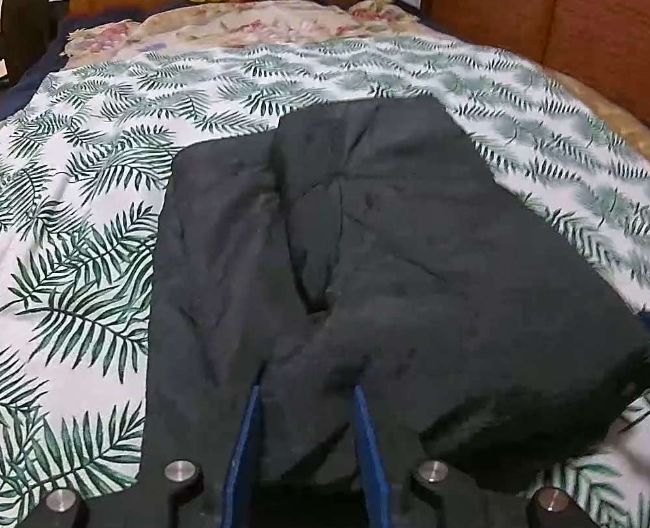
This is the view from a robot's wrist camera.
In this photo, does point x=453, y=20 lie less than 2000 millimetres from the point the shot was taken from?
yes
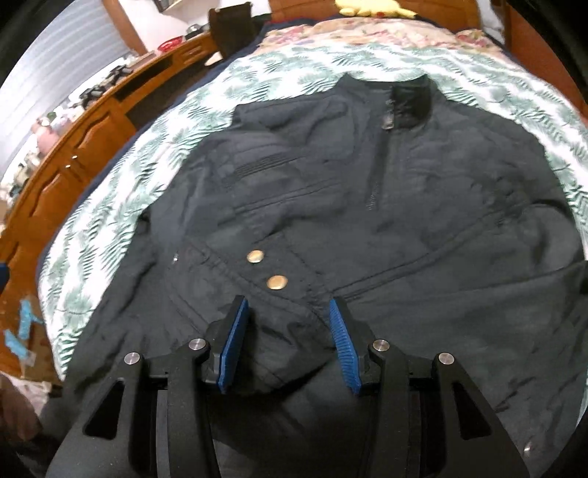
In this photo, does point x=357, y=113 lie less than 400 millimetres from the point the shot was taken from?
yes
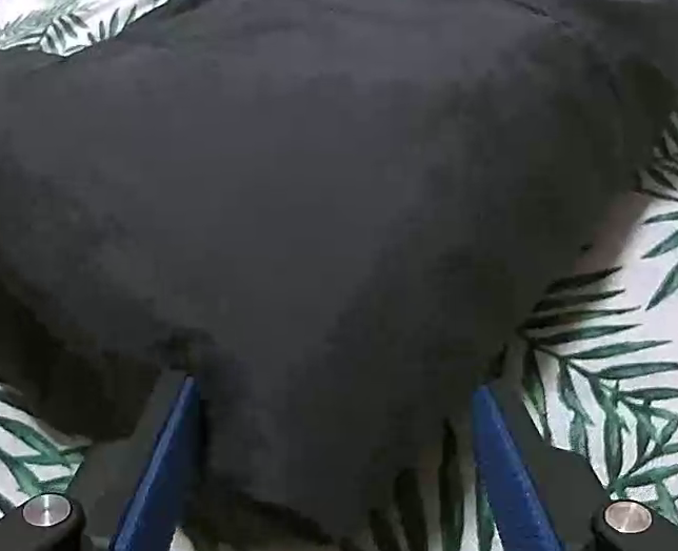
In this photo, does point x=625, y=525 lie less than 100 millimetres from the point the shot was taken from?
yes
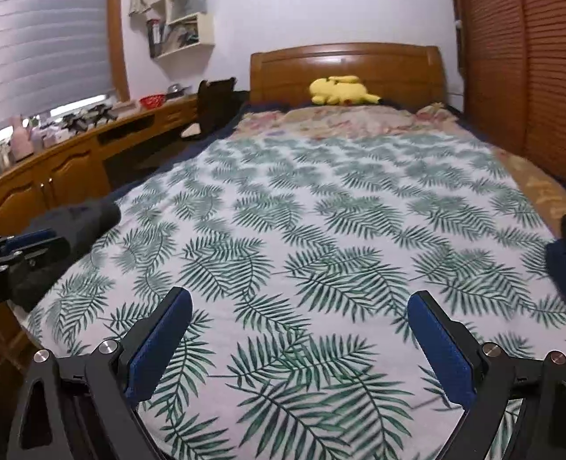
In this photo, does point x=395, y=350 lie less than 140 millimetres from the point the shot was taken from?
no
